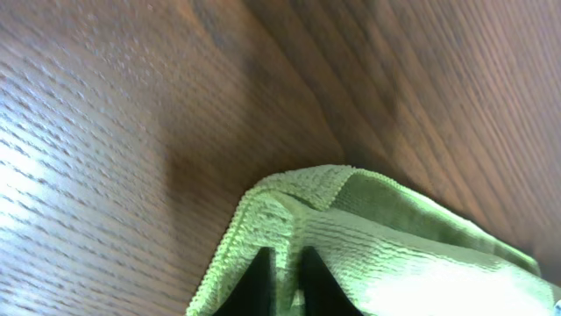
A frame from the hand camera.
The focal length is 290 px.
**Question:** What forward distance along the tool axis separates the fingertips from the cloth near column 412, row 260 in centimetres? Format: JSON
**Answer:** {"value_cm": 3.2}

**Question:** hmm, the cloth near column 412, row 260... left of my hand or right? Format: JSON
**Answer:** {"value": "right"}

**Question:** For the gripper to line up with the cloth near column 412, row 260, what vertical move in the end effector's frame is needed in centimetres? Format: JSON Positive means down.
**Answer:** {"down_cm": 3.3}

